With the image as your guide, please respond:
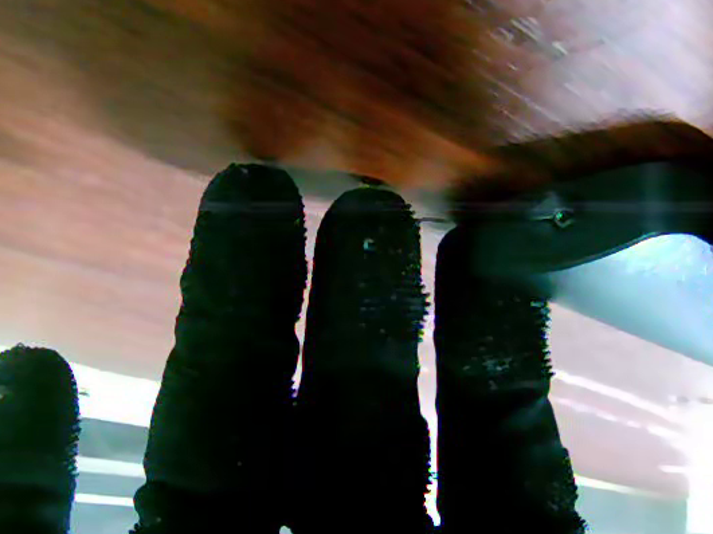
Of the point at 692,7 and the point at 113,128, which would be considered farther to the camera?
the point at 113,128

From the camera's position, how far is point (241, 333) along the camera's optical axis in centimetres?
9.4

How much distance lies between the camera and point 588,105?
88 mm

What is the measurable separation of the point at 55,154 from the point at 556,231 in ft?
0.280

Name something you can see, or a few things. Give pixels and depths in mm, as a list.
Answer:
- remote control [619,222]: 98 mm

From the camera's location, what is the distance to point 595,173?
0.326 feet

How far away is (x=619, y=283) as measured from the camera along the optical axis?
4.16 inches

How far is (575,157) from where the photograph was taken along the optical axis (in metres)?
0.098

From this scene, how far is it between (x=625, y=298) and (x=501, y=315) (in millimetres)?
19

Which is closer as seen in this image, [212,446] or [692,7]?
[692,7]

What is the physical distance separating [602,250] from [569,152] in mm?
14

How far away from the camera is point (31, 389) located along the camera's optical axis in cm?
11.7

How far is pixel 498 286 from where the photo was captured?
0.107 m

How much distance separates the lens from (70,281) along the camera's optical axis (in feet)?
0.751

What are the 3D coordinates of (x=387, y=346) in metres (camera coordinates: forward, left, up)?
(0.094, -0.004, -0.010)

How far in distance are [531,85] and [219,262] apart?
4.4 cm

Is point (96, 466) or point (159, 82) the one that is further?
point (96, 466)

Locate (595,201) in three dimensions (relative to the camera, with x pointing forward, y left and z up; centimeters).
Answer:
(10.0, -3.2, 0.9)
